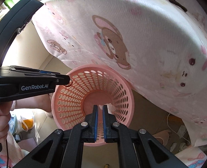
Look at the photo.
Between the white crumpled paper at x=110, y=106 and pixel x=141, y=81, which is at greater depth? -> The white crumpled paper at x=110, y=106
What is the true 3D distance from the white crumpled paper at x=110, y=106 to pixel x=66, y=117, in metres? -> 0.229 m
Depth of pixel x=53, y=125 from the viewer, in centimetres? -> 41.3 cm
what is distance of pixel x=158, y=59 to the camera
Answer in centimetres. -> 6.7 cm
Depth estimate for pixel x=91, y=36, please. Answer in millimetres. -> 110 mm
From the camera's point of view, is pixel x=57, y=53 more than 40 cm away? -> No
